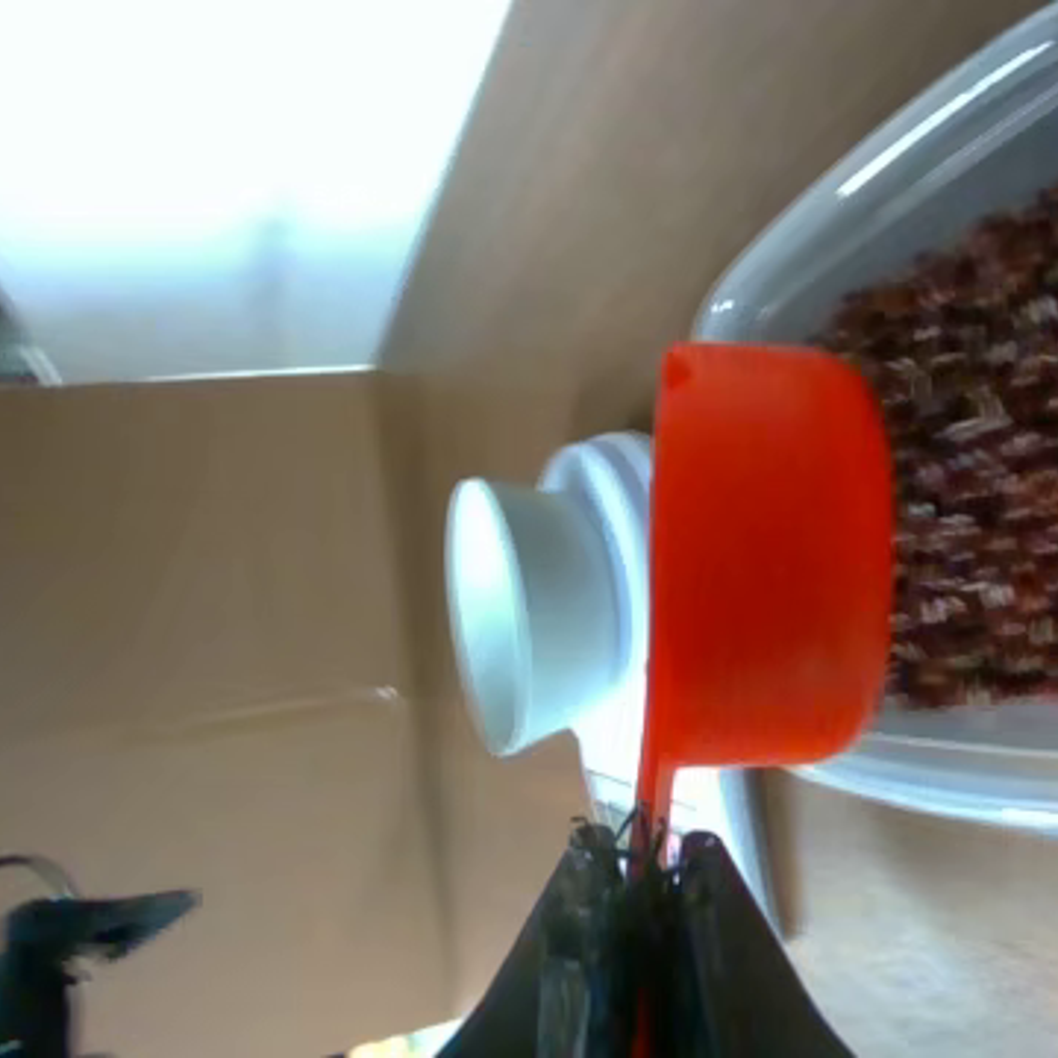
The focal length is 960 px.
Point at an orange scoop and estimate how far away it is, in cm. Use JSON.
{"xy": [774, 501], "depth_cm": 10.2}
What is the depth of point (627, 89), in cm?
43.4
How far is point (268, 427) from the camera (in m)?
1.178
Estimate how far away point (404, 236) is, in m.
0.872
